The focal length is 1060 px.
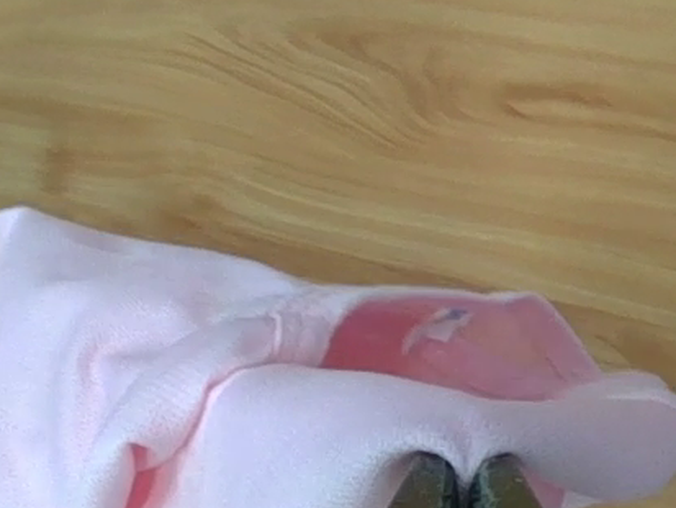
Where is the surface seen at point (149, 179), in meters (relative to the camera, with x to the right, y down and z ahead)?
(-0.090, -0.036, 0.543)

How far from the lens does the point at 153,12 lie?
0.573 m

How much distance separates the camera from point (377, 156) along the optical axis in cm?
49.6

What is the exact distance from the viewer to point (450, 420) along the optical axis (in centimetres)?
14.3

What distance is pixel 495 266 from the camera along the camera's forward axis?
458 mm

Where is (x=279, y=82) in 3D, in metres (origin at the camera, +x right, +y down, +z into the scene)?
(-0.026, -0.083, 0.530)

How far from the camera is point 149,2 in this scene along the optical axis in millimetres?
576

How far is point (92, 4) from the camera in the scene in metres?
0.591

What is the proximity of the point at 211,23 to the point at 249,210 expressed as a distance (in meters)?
0.107

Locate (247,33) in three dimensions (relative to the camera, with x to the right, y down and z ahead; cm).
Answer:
(-4.2, -10.9, 54.6)

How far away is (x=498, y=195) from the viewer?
467mm

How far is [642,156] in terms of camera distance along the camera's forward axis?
0.445 metres

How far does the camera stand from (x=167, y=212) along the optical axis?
0.532 meters
